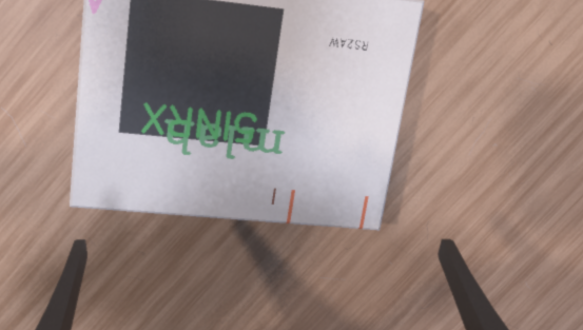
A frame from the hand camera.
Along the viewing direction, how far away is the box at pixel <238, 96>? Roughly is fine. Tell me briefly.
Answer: Along the camera's viewing axis, the box at pixel <238, 96> is 7 inches out.
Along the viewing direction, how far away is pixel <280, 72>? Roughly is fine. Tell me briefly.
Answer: Along the camera's viewing axis, pixel <280, 72> is 7 inches out.
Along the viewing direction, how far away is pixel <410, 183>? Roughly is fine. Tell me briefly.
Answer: Along the camera's viewing axis, pixel <410, 183> is 9 inches out.
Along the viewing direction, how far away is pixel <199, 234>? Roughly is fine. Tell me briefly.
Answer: Along the camera's viewing axis, pixel <199, 234> is 9 inches out.
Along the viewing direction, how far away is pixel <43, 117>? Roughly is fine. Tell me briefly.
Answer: Along the camera's viewing axis, pixel <43, 117> is 8 inches out.
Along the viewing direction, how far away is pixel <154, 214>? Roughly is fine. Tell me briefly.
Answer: Along the camera's viewing axis, pixel <154, 214> is 8 inches out.
